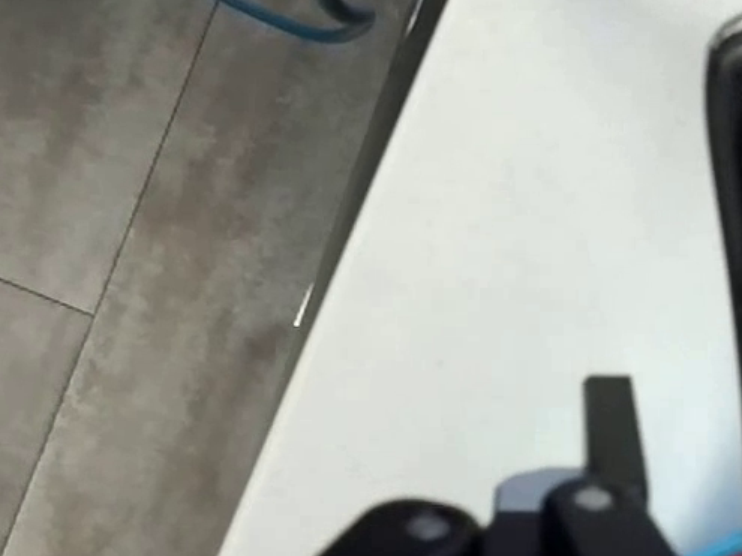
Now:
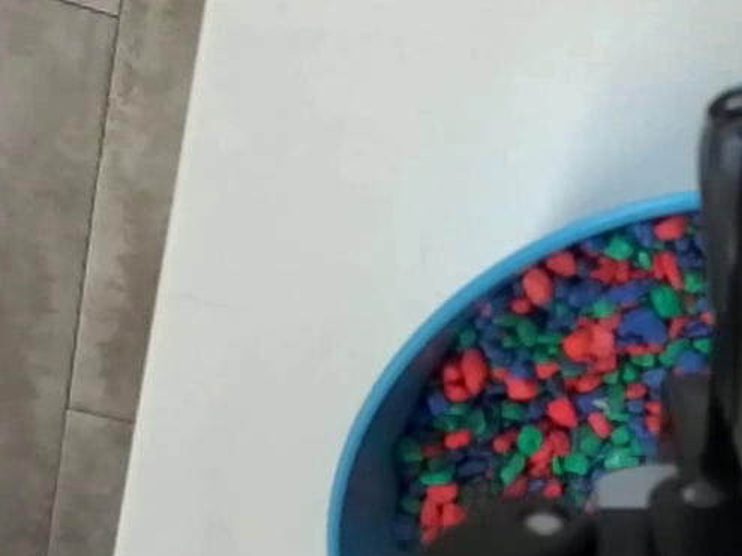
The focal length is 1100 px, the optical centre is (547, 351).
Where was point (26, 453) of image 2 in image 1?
out of view
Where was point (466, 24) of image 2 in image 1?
[628, 292]
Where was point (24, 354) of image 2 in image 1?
out of view
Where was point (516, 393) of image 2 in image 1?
out of view
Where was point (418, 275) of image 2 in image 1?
out of view
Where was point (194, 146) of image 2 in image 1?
[298, 394]
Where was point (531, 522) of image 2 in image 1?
on the gripper
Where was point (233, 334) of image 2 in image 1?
out of view
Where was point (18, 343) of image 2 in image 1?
out of view
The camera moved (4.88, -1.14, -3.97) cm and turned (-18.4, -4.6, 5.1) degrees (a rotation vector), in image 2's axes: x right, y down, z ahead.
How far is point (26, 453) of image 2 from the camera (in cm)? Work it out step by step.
Same point in image 1: out of view, so can't triangulate
Depth by eye ≈ 131.1 cm
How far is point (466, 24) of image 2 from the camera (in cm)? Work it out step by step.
Same point in image 1: (628, 292)
Lens distortion: small
With the camera's turn undone = (628, 292) rotated by (18.4, 4.6, -5.1) degrees = (705, -96)
Parallax in x = 705 − 466 = 239 px
Pixels from centre = 705 − 547 = 158 px
Depth = (focal length × move right − pixels from centre × move ahead) / parallax = (1100 × 4.88 − 158 × (-3.97)) / 239 = (5368 − (-627.26)) / 239 = 5995.26 / 239 = 25.1 cm
